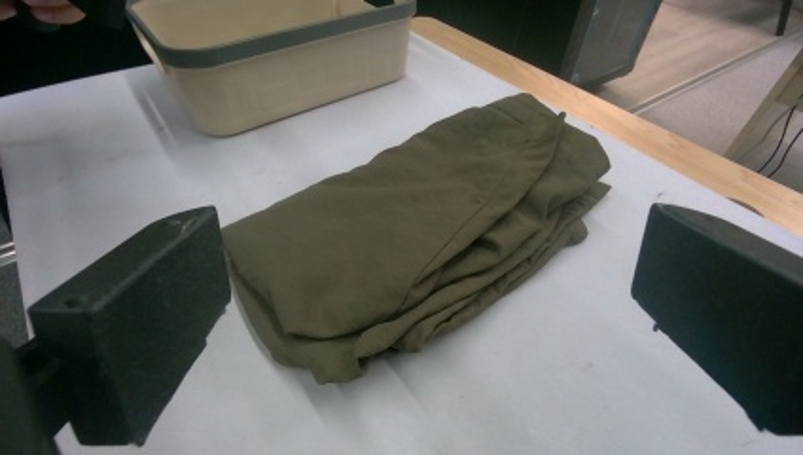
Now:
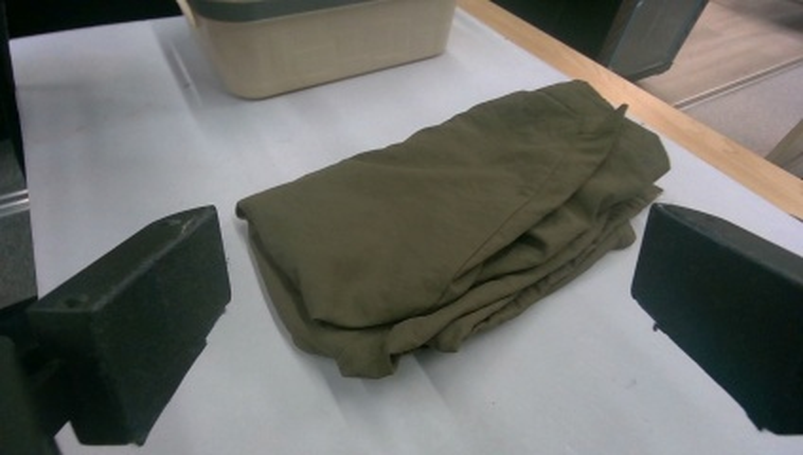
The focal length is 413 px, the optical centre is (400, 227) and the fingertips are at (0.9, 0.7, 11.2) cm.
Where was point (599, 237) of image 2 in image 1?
[552, 236]
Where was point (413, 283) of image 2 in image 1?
[377, 292]
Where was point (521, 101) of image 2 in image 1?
[473, 117]
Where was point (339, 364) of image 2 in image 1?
[314, 373]
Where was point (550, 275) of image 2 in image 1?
[507, 275]
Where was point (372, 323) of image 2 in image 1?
[341, 332]
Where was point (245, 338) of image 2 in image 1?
[227, 359]
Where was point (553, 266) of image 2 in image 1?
[510, 265]
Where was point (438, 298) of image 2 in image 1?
[400, 304]
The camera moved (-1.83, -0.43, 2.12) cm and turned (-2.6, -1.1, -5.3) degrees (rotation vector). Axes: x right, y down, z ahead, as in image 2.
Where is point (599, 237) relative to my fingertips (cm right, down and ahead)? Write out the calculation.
Same point in image 1: (552, 236)
Lens distortion: small
With the camera's turn undone = (552, 236) rotated by (2.6, 1.1, 5.3) degrees = (560, 232)
Disparity in x = 560 - 599 = -39 px
Pixels from centre = 560 - 400 = 160 px
Depth = (focal length * move right - pixels from centre * move ahead) / disparity = (413 * (-1.83) - 160 * 2.12) / (-39) = (-755.79 - 339.2) / (-39) = -1094.99 / (-39) = 28.1 cm
Right of the camera = (x - centre x) * depth / focal length = (599 - 400) * 28.1 / 413 = 13.5 cm
Down from the camera = (y - centre y) * depth / focal length = (237 - 227) * 28.1 / 413 = 0.7 cm
Offset = (right, down, depth) - fingertips = (13.5, 0.7, 28.1) - (0.9, 0.7, 11.2) = (12.6, 0.0, 16.9) cm
Would closing now pinch that exact spot? no
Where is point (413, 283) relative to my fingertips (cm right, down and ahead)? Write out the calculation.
Same point in image 1: (377, 292)
Lens distortion: small
With the camera's turn undone = (377, 292) rotated by (2.6, 1.1, 5.3) degrees = (380, 271)
Disparity in x = 380 - 413 = -33 px
Pixels from centre = 380 - 400 = -20 px
Depth = (focal length * move right - pixels from centre * move ahead) / disparity = (413 * (-1.83) - (-20) * 2.12) / (-33) = (-755.79 - (-42.4)) / (-33) = -713.39 / (-33) = 21.6 cm
Right of the camera = (x - centre x) * depth / focal length = (413 - 400) * 21.6 / 413 = 0.7 cm
Down from the camera = (y - centre y) * depth / focal length = (283 - 227) * 21.6 / 413 = 2.9 cm
Offset = (right, down, depth) - fingertips = (0.7, 2.9, 21.6) - (0.9, 0.7, 11.2) = (-0.2, 2.2, 10.4) cm
Would closing now pinch that exact spot? no
